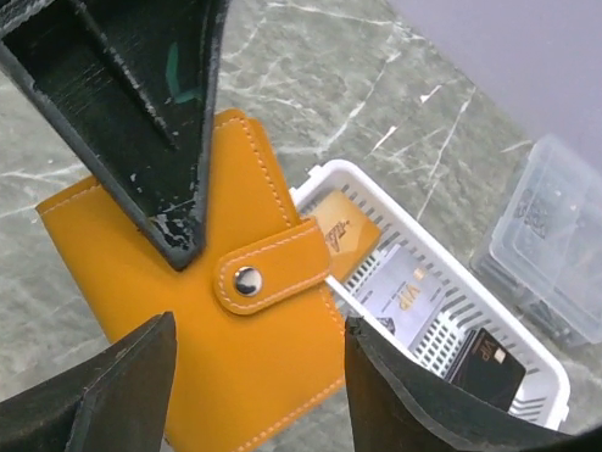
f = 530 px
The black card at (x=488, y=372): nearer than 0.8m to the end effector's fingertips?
yes
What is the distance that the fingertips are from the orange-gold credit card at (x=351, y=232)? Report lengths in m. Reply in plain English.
That's about 0.302m.
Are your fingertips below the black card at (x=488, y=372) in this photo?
No.
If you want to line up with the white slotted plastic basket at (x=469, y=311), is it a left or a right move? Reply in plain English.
Should be right.
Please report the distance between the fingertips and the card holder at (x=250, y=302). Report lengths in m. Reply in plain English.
Something like 0.028m.
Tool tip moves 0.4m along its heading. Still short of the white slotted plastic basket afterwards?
no
